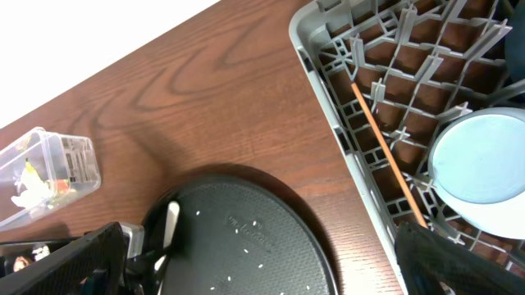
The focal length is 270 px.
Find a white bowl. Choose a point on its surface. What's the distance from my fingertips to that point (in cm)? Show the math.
Where the fingertips would meet: pixel (259, 243), depth ≈ 9.5 cm
White bowl: pixel (477, 159), depth ≈ 22.9 cm
Forward = object depth - fingertip depth = 22.9 - 9.5 = 13.4 cm
Right of the fingertips ≈ 18.9 cm
Down from the fingertips ≈ -2.3 cm
Straight-line distance = √(forward² + right² + down²) = √(13.4² + 18.9² + (-2.3)²) = 23.3 cm
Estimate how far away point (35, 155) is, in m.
0.527
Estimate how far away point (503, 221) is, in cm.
21.4
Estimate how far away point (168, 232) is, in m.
0.449
